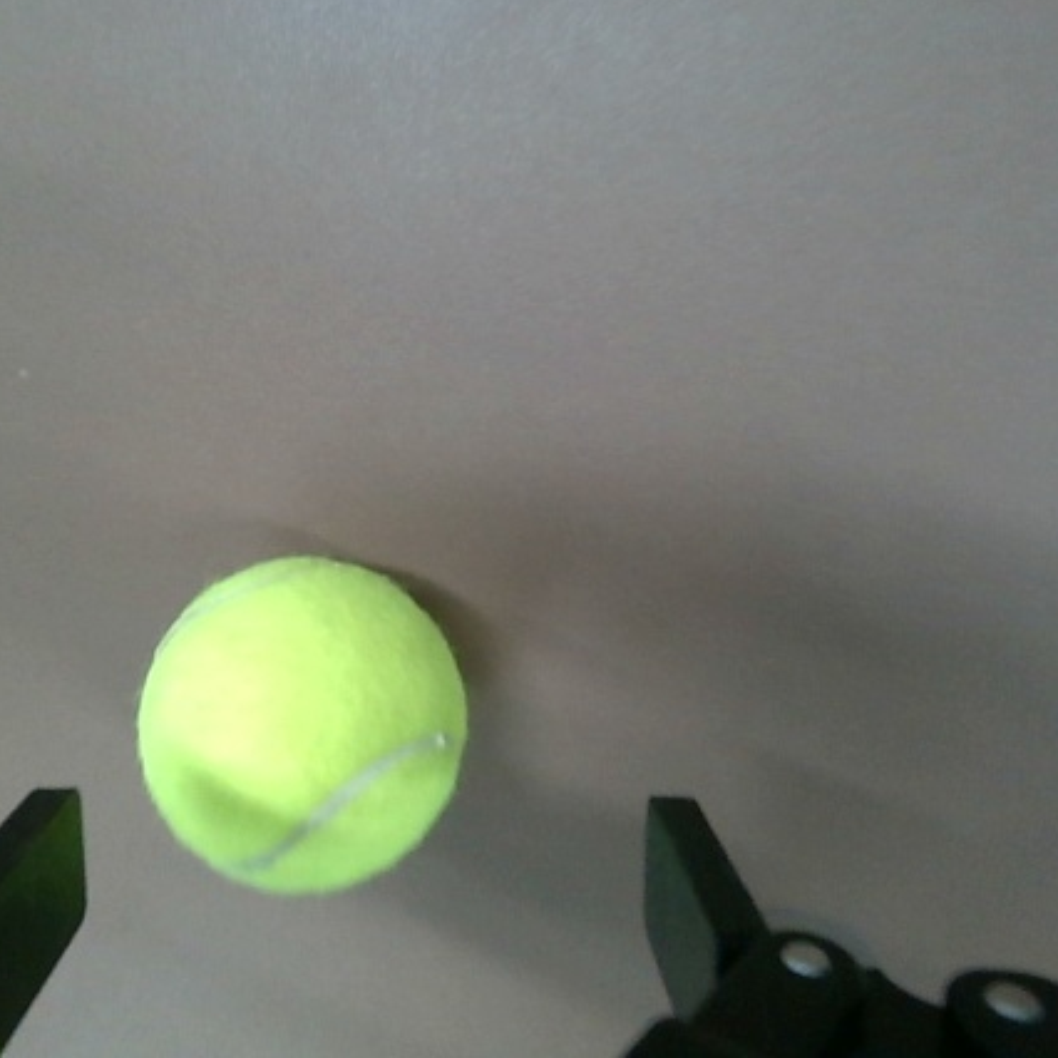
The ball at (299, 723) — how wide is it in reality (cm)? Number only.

5.9

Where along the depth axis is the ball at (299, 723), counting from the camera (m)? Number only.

0.155

